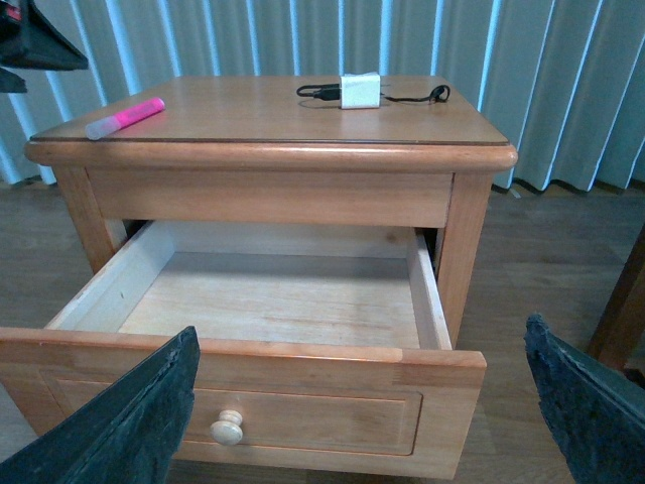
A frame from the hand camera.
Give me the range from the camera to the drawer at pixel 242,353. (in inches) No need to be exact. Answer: The camera is 11 inches from the drawer at pixel 242,353.
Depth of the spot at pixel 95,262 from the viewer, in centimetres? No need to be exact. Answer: I'd say 48 centimetres.
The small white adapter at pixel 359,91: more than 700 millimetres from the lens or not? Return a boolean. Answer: false
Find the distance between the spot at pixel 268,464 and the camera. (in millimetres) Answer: The camera is 346 millimetres from the spot at pixel 268,464.
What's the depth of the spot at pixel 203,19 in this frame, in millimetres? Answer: Around 1285 millimetres.
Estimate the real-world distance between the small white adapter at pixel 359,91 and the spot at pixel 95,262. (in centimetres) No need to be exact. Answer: 38 centimetres or so.
